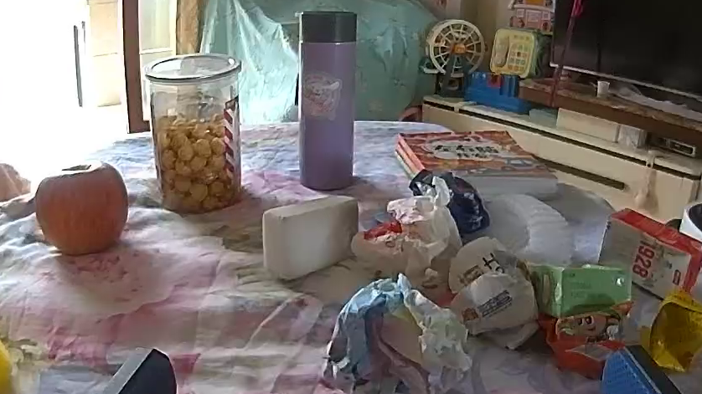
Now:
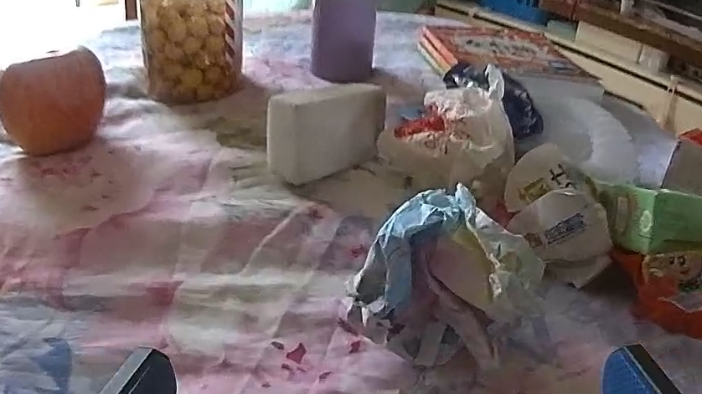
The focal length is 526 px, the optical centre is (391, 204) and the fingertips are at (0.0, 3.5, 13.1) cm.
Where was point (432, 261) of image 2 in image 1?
[381, 331]
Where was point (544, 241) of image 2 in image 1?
[479, 314]
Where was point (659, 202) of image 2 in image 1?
[567, 275]
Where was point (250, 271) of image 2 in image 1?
[252, 346]
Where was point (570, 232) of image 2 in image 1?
[499, 306]
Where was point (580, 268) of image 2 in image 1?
[512, 334]
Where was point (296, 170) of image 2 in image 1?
[287, 268]
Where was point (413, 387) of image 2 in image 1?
out of view
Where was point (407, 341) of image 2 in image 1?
[369, 391]
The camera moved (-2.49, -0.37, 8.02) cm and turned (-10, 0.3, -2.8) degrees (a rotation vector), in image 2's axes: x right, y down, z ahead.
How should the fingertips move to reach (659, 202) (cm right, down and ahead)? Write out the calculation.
In image 1: (567, 275)
Lens distortion: too large to triangulate
Depth ~ 22.2 cm
Right of the camera ~ 12.5 cm
Down from the camera ~ -0.1 cm
Offset = (right, down, depth) - fingertips = (12.5, -0.1, 22.2) - (0.0, 3.5, 13.1) = (12.5, -3.6, 9.1) cm
Between the fingers? no
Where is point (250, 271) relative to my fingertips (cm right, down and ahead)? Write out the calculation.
In image 1: (252, 346)
Lens distortion: too large to triangulate
Depth ~ 24.8 cm
Right of the camera ~ -6.9 cm
Down from the camera ~ 3.3 cm
Offset = (right, down, depth) - fingertips = (-6.9, 3.3, 24.8) - (0.0, 3.5, 13.1) = (-6.9, -0.2, 11.7) cm
Between the fingers? no
